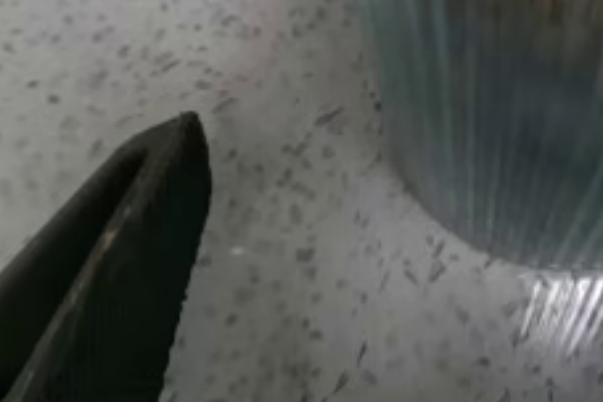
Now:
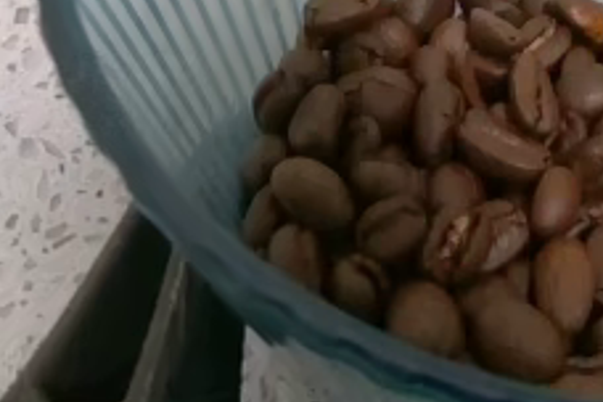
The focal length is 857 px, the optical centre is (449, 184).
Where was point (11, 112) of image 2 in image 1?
out of view
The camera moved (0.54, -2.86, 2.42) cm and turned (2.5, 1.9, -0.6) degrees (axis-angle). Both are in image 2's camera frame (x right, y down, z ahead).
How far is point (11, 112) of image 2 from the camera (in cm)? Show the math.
Same point in image 1: out of view, so can't triangulate
Depth ≈ 16.9 cm
